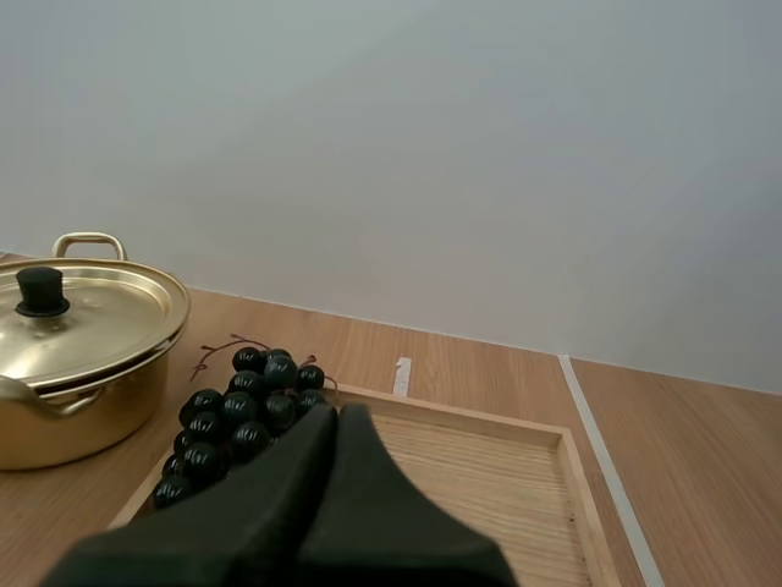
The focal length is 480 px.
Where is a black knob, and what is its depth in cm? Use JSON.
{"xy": [39, 281], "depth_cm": 28.6}
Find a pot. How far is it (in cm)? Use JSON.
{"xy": [91, 327], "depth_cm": 29.5}
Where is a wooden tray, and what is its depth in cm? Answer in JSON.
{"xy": [506, 476], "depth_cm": 32.4}
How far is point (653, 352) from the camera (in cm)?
49.0
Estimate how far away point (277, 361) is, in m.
0.300
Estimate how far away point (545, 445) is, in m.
0.354
